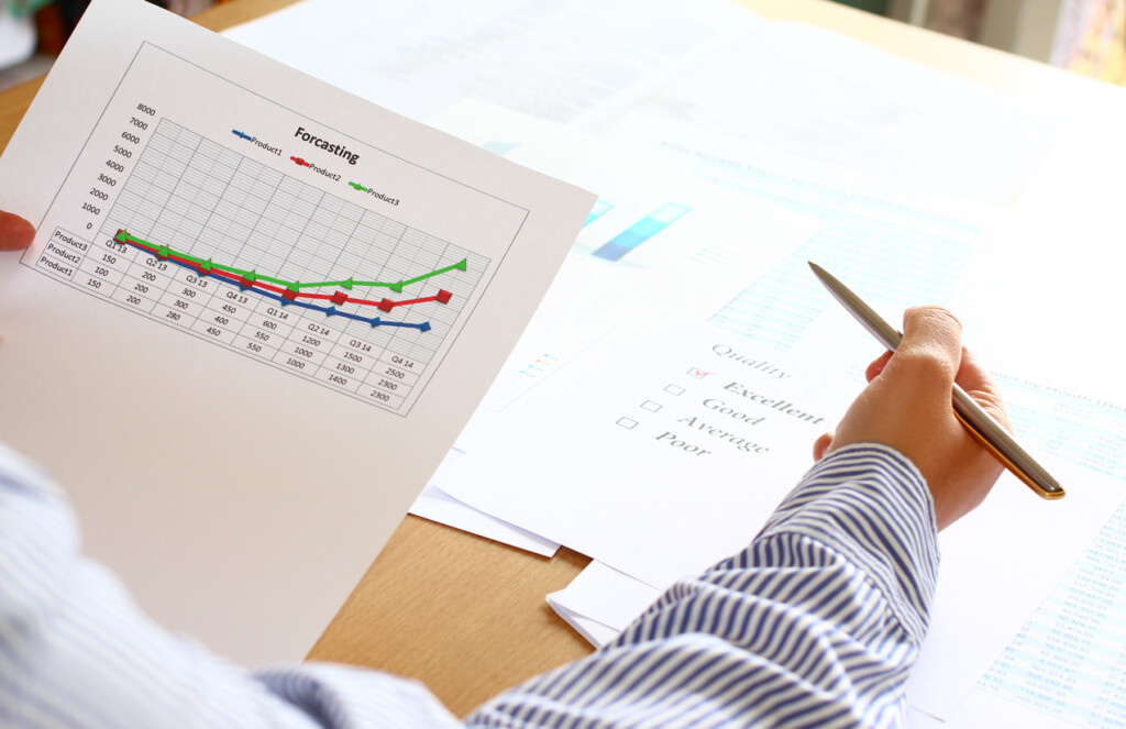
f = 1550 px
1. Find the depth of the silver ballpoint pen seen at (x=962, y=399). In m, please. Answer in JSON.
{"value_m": 0.571}
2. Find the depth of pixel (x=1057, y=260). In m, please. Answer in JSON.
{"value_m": 0.769}
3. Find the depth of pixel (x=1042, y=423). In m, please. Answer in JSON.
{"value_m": 0.644}
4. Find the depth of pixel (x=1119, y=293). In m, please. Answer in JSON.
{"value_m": 0.746}
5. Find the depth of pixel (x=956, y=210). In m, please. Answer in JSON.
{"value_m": 0.803}
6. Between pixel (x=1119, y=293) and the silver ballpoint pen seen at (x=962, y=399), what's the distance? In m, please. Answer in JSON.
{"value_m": 0.218}
